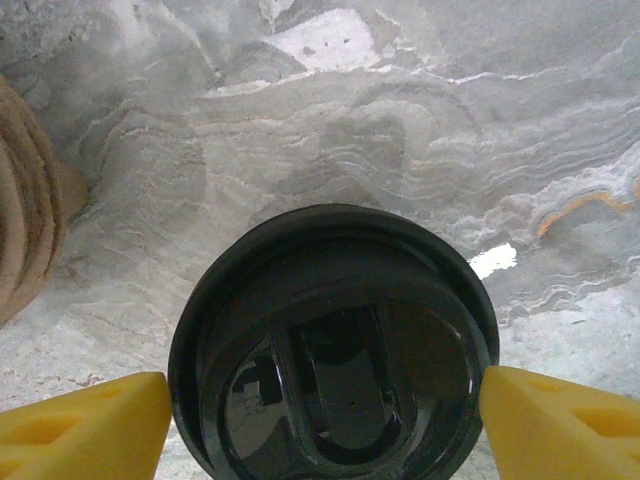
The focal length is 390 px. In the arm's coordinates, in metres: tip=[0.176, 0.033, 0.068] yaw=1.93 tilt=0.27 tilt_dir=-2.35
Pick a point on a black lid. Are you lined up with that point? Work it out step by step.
Black lid: pixel (330, 350)
Spot straight below the gripper: (325, 388)
Gap right in the picture ≈ 0.002 m
Gap up in the picture ≈ 0.010 m
Picture right, in the arm's axes = (cos(yaw), sin(yaw)) = (cos(1.93), sin(1.93)) = (-0.352, 0.936)
Picture up, in the arm's axes = (-sin(yaw), cos(yaw)) = (-0.936, -0.352)
Move = gap right * picture right + gap up * picture up = 0.002 * (-0.352, 0.936) + 0.010 * (-0.936, -0.352) = (-0.010, -0.002) m
Goal = tip + move = (0.176, 0.033) + (-0.010, -0.002) = (0.166, 0.031) m
Distance to move = sqrt((-0.010)^2 + (-0.002)^2) = 0.010 m
Lined up (within 0.02 m)? 0.010 < 0.02, so yes
